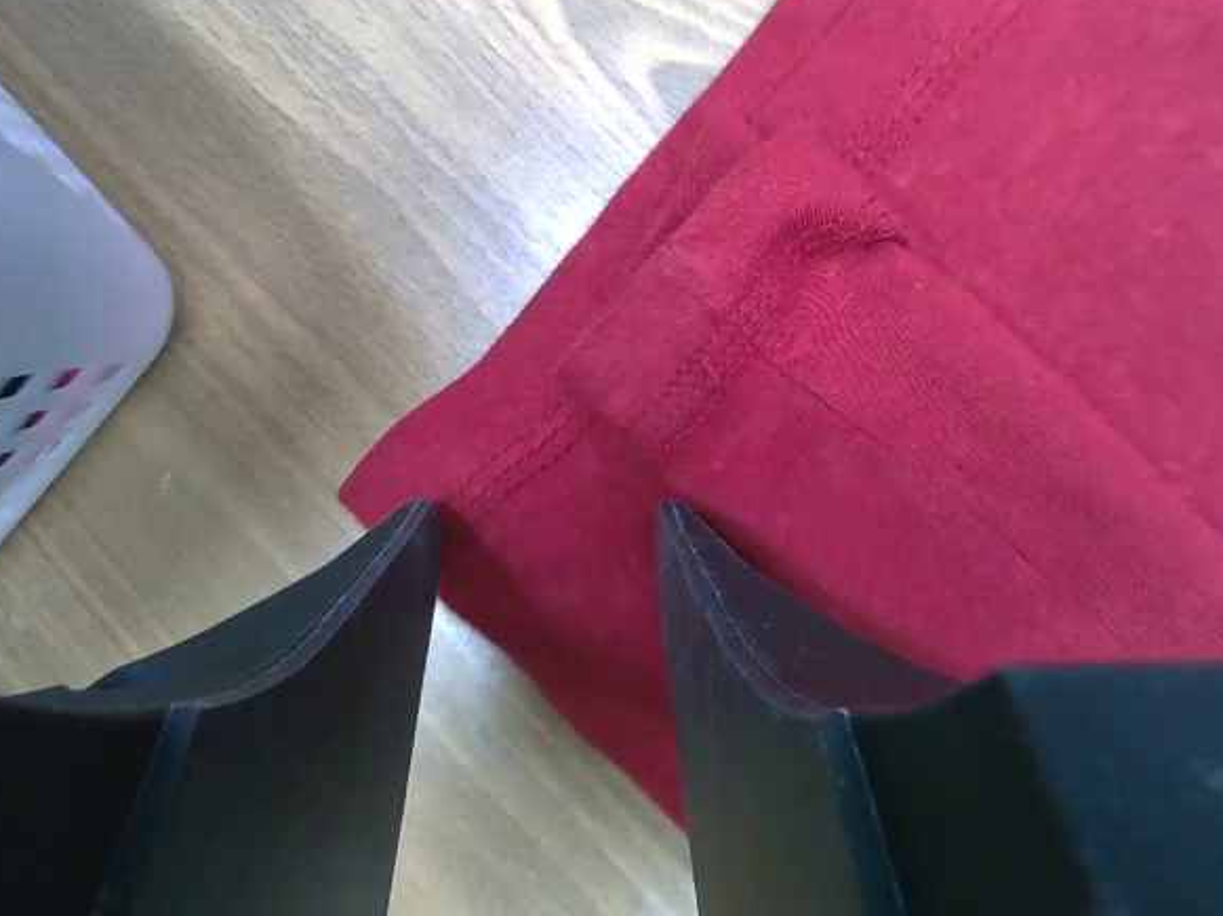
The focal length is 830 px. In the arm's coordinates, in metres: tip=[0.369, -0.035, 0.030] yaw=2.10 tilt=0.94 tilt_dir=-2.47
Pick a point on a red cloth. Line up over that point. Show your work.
Red cloth: pixel (908, 310)
Going straight down, the gripper lands at: (557, 520)
Gap right in the picture ≈ 0.065 m
Gap up in the picture ≈ 0.038 m
Picture right, in the arm's axes = (cos(yaw), sin(yaw)) = (cos(2.10), sin(2.10)) = (-0.505, 0.863)
Picture up, in the arm's axes = (-sin(yaw), cos(yaw)) = (-0.863, -0.505)
Move = gap right × picture right + gap up × picture up = 0.065 × (-0.505, 0.863) + 0.038 × (-0.863, -0.505) = (-0.066, 0.037) m
Target = tip + move = (0.369, -0.035) + (-0.066, 0.037) = (0.303, 0.002) m
Length of the move = √((-0.066)² + 0.037²) = 0.076 m
Lined up before the move (within 0.02 m)? 0.076 ≥ 0.02, so no
